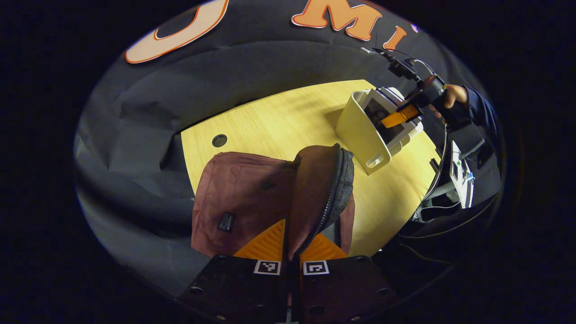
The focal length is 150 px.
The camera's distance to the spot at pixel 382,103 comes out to 27.1 cm.
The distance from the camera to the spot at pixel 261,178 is 32.2 cm.
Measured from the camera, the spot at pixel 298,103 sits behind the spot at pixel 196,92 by 23.5 cm.
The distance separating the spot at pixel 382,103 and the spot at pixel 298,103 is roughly 33.6 cm.
